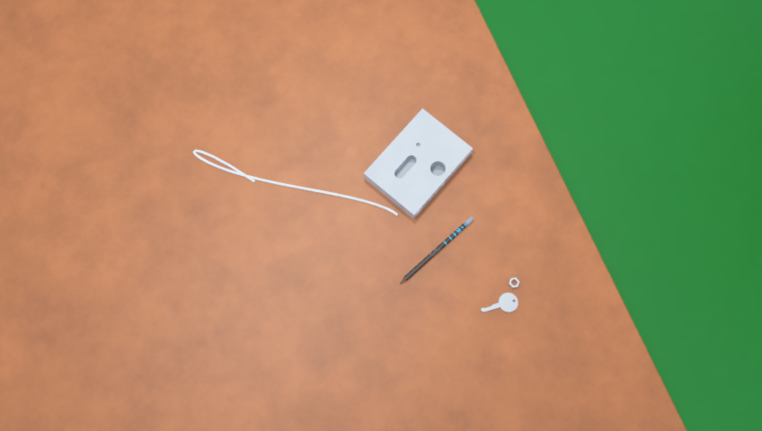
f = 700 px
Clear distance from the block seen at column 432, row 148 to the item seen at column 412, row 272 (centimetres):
5.2 cm
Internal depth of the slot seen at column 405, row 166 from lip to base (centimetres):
1.7 cm
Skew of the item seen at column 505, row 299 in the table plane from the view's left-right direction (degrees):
33°
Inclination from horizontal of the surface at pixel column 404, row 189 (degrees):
0°
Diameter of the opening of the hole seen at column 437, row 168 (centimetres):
2.2 cm
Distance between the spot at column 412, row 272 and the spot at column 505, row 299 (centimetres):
13.3 cm
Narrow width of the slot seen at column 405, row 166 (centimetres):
1.5 cm
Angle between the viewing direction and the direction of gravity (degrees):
14°
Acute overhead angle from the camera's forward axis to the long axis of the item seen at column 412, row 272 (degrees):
49°
